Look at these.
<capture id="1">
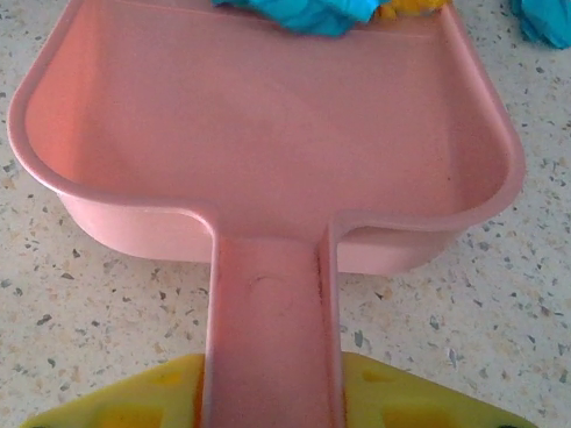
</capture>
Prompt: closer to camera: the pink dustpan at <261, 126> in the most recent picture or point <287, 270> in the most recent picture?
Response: In the depth comparison of the pink dustpan at <261, 126> in the most recent picture and point <287, 270> in the most recent picture, the closer one is point <287, 270> in the most recent picture.

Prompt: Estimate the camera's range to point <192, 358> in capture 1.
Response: The distance between the lens and point <192, 358> in capture 1 is 8.7 centimetres.

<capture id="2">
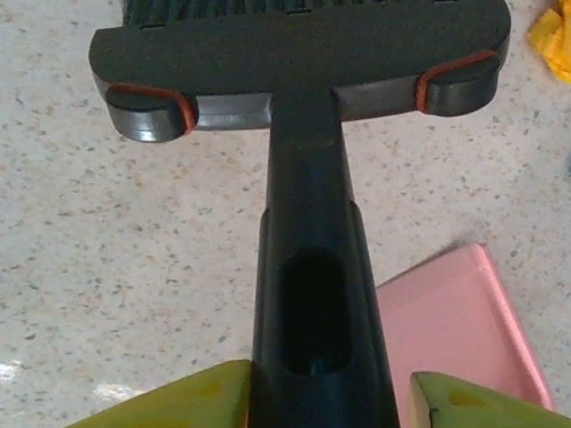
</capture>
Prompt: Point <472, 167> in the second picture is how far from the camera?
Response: Point <472, 167> in the second picture appears at a camera distance of 28.7 centimetres.

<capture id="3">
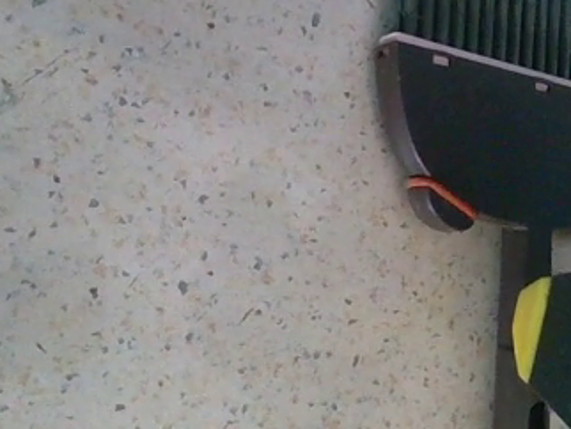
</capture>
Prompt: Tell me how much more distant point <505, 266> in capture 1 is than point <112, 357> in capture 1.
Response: Point <505, 266> in capture 1 is more remote from the camera than point <112, 357> in capture 1 by 3.0 centimetres.

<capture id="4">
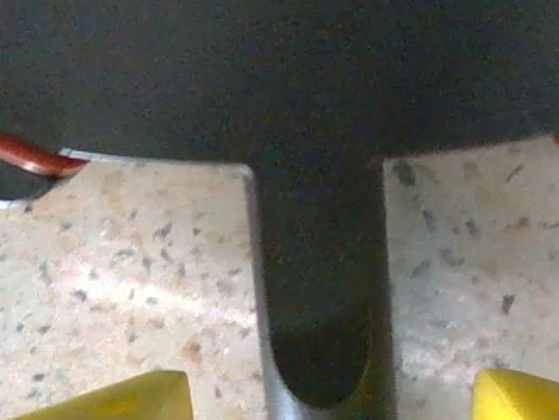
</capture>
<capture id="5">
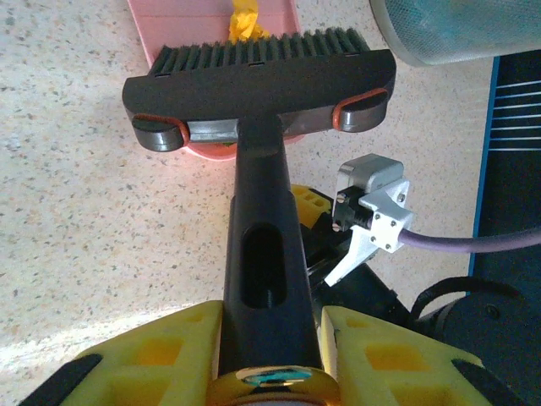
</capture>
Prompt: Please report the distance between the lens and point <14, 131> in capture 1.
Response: Judging by eye, point <14, 131> in capture 1 is 10.4 centimetres from the camera.

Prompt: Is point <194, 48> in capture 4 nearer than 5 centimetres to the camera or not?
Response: no

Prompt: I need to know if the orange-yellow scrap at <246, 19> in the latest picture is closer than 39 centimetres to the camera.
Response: yes

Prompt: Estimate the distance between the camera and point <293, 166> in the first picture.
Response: From the lens, point <293, 166> in the first picture is about 15.7 centimetres away.

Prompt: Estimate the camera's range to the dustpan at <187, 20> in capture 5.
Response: From the lens, the dustpan at <187, 20> in capture 5 is about 25.0 centimetres away.

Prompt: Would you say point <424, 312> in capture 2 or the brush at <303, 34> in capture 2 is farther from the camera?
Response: Of the pair point <424, 312> in capture 2 and the brush at <303, 34> in capture 2, the one farther out is point <424, 312> in capture 2.

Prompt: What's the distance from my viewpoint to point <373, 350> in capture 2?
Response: Point <373, 350> in capture 2 lies at roughly 8.8 centimetres from the camera.

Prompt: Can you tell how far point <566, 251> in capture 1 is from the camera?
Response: The range from the camera to point <566, 251> in capture 1 is 16.9 centimetres.

